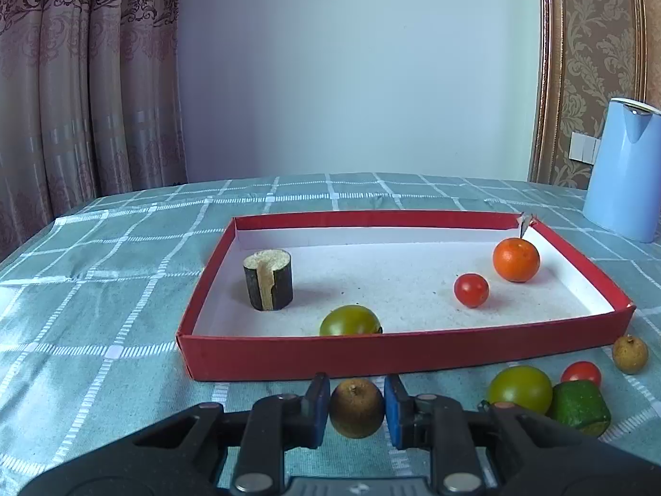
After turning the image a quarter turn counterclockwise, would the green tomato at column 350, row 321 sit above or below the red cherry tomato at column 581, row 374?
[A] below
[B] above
A
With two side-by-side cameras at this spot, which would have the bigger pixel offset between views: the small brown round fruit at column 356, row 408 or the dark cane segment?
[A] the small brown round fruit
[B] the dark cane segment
A
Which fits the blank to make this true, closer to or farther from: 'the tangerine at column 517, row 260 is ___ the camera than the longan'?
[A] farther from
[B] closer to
A
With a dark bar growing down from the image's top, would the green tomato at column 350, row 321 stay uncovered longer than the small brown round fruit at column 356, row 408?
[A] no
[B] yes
A
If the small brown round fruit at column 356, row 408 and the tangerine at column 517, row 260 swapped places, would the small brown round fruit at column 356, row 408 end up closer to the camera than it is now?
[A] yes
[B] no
B
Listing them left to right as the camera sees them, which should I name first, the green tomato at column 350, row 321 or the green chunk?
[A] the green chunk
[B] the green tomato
B
